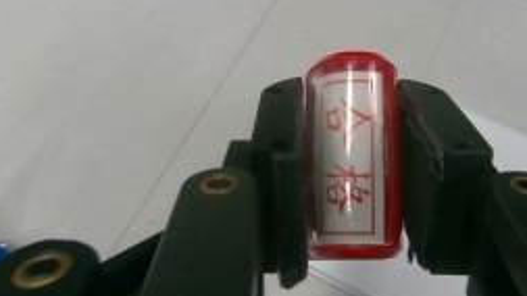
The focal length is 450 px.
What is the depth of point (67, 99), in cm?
21.8
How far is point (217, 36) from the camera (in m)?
0.237
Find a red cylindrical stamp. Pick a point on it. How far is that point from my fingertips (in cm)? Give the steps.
Where the fingertips would meet: at (338, 141), depth ~ 10.8 cm
Red cylindrical stamp: at (353, 157), depth ~ 10.3 cm
Ahead = object depth - fingertip depth = 10.3 - 10.8 = -0.5 cm
Right of the fingertips ~ 0.3 cm
Down from the fingertips ~ 0.4 cm
Total distance = sqrt(ahead**2 + right**2 + down**2) = sqrt((-0.5)**2 + 0.3**2 + 0.4**2) = 0.7 cm
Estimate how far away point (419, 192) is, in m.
0.093
